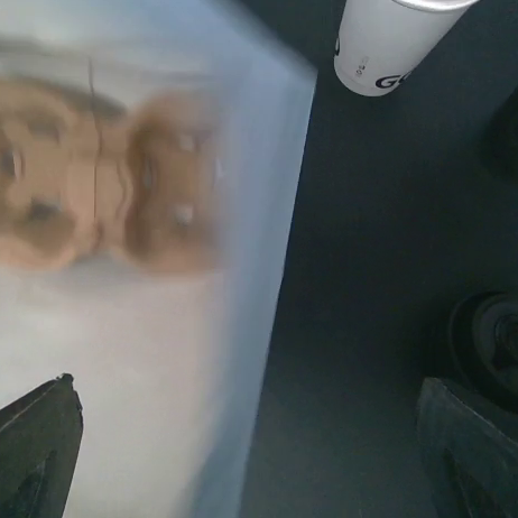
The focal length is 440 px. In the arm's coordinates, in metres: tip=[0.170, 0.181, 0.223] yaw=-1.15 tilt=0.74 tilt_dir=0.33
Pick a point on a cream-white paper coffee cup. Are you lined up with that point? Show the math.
Cream-white paper coffee cup: pixel (396, 19)
Spot straight below the gripper: (221, 385)
Offset right in the picture: about 0.106 m
Offset up in the picture: about 0.225 m
Picture right, in the arm's axes = (cos(yaw), sin(yaw)) = (cos(-1.15), sin(-1.15)) = (0.408, -0.913)
Picture up, in the arm's axes = (-sin(yaw), cos(yaw)) = (0.913, 0.408)
Move = offset right * picture right + offset up * picture up = 0.106 * (0.408, -0.913) + 0.225 * (0.913, 0.408) = (0.249, -0.005) m
Target = tip + move = (0.170, 0.181) + (0.249, -0.005) = (0.419, 0.176) m
Length of the move = sqrt(0.249^2 + (-0.005)^2) = 0.249 m
Lined up (within 0.02 m)? 0.249 >= 0.02, so no
